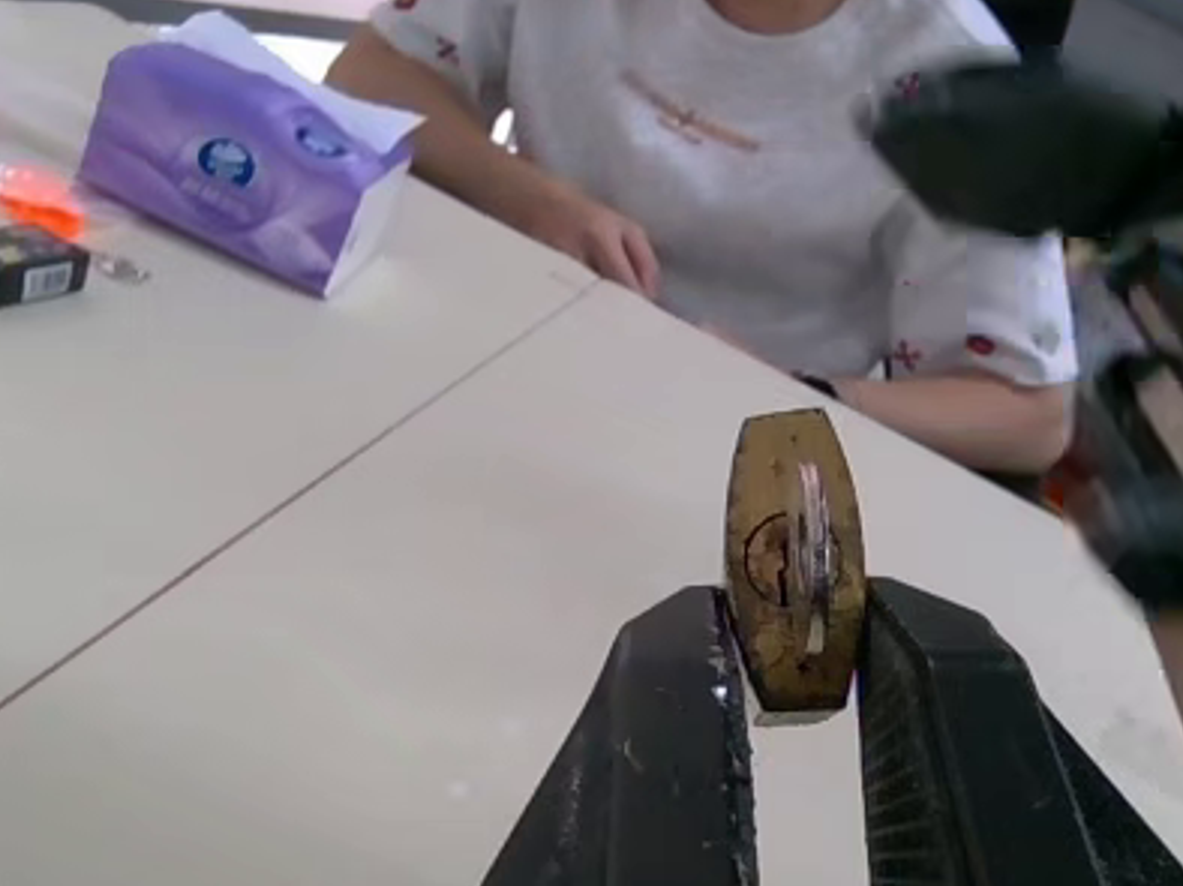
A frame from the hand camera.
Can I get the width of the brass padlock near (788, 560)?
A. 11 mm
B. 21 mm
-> A.
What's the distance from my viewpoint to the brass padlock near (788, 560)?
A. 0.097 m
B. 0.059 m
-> A.
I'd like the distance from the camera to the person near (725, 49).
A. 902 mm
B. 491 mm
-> A.
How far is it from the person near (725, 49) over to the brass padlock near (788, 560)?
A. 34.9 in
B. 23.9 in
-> A.
